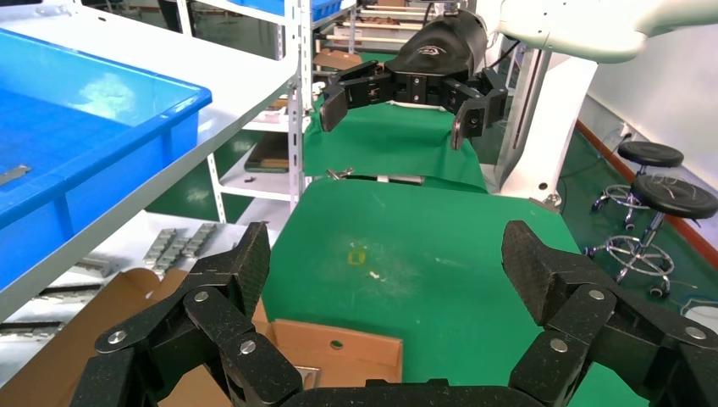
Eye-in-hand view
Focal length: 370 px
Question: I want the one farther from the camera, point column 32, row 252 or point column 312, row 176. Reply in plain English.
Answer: Looks like point column 312, row 176.

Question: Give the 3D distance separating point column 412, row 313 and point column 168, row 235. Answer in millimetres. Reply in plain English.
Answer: I'd say 631 mm.

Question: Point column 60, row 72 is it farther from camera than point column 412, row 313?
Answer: no

